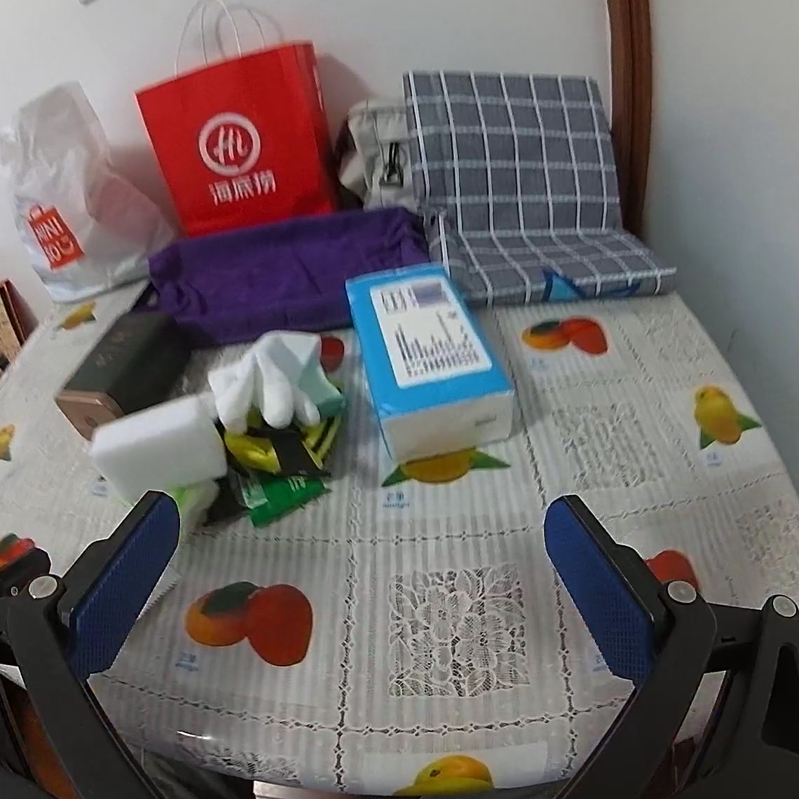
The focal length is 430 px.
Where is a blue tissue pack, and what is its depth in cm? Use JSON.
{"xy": [441, 390], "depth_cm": 26.6}
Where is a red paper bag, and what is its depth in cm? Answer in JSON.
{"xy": [238, 134], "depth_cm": 48.4}
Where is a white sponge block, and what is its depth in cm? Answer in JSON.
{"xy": [164, 447], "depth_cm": 23.9}
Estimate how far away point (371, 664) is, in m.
0.201
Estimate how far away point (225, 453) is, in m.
0.274
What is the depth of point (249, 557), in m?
0.259
